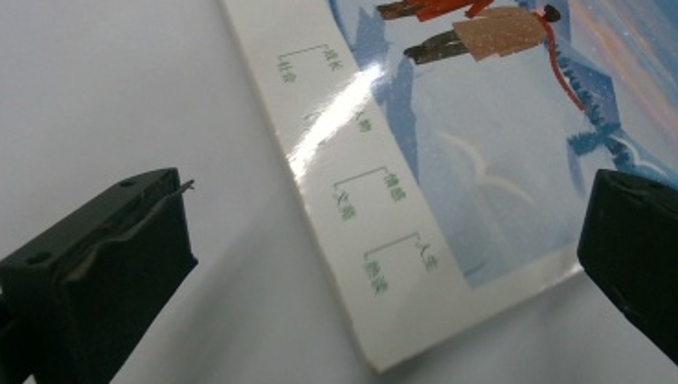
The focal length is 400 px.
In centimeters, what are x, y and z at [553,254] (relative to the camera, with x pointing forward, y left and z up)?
(12.0, -6.7, -1.9)

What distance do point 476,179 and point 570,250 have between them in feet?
0.12

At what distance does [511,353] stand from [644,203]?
6.3cm

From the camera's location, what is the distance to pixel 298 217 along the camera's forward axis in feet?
0.41

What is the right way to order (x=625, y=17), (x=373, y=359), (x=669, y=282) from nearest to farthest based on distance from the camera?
(x=669, y=282) → (x=373, y=359) → (x=625, y=17)

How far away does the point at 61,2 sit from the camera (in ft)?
0.50

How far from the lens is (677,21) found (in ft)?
0.50

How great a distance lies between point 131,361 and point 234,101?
85 millimetres

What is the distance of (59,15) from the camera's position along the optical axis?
150mm

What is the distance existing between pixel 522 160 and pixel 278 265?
85 mm

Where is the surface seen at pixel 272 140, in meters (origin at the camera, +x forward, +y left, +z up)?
(0.133, 0.022, 0.017)

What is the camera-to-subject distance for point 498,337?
0.12 meters

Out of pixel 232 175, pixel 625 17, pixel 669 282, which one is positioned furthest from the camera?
pixel 625 17

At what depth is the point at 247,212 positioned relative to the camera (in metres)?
0.13

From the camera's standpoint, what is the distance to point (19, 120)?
13.4 centimetres

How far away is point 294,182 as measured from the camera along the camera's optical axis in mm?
123

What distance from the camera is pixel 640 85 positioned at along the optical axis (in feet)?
0.46

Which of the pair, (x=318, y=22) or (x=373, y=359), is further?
(x=318, y=22)

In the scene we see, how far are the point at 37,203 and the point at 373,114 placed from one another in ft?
0.35

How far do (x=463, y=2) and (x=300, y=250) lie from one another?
111mm

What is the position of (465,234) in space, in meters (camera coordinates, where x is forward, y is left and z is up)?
(0.120, -0.039, -0.013)

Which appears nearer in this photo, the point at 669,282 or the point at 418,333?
the point at 669,282

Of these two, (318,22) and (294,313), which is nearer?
(294,313)
